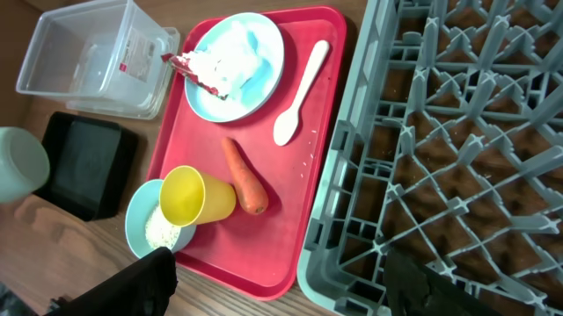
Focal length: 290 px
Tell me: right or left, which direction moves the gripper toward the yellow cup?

left

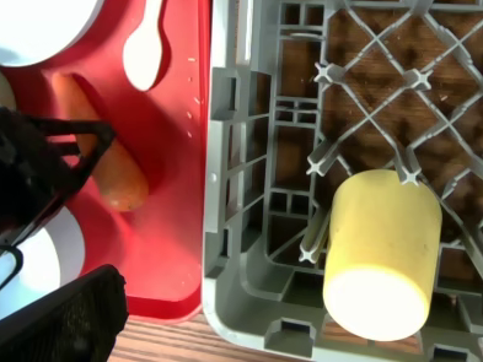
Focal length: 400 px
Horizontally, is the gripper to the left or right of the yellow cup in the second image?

left

